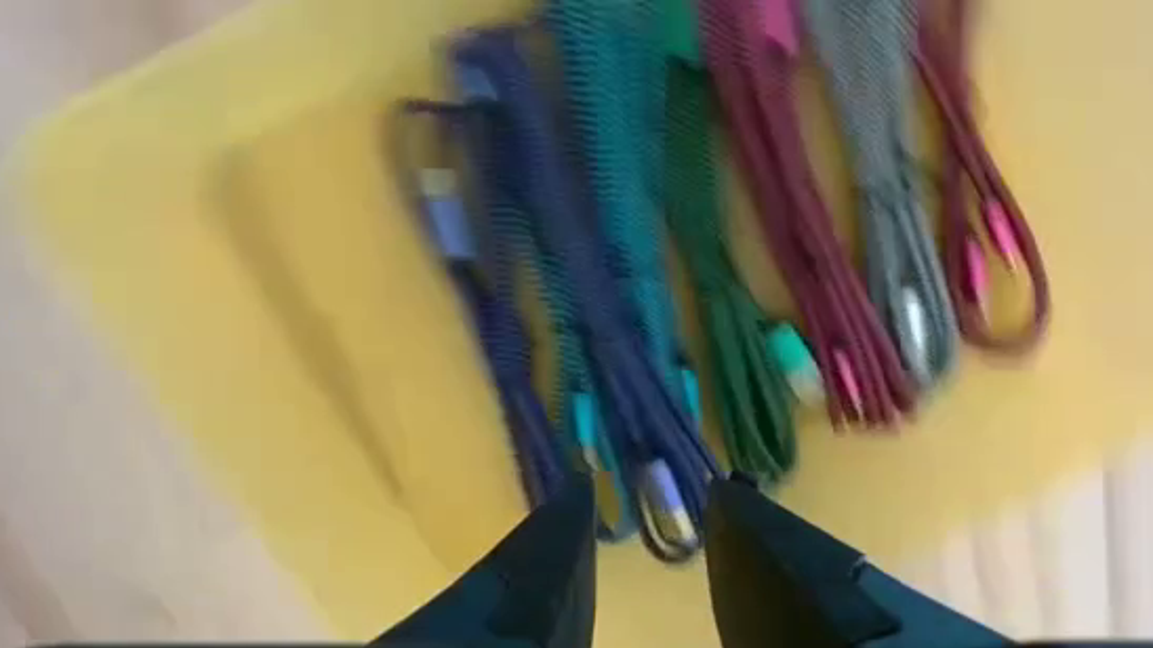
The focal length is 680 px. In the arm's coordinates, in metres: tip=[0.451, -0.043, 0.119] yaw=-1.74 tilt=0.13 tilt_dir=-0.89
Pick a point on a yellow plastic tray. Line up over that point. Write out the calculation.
Yellow plastic tray: pixel (203, 181)
Spot straight below the gripper: (599, 361)
Error right in the picture ≈ -0.114 m
Error up in the picture ≈ 0.054 m
Picture right, in the arm's axes = (cos(yaw), sin(yaw)) = (cos(-1.74), sin(-1.74)) = (-0.168, -0.986)
Picture up, in the arm's axes = (-sin(yaw), cos(yaw)) = (0.986, -0.168)
Move = error right × picture right + error up × picture up = -0.114 × (-0.168, -0.986) + 0.054 × (0.986, -0.168) = (0.072, 0.103) m
New position = tip + move = (0.451, -0.043) + (0.072, 0.103) = (0.523, 0.060) m
Length of the move = √(0.072² + 0.103²) = 0.126 m
Lined up to begin with (within 0.02 m)? 0.126 ≥ 0.02, so no
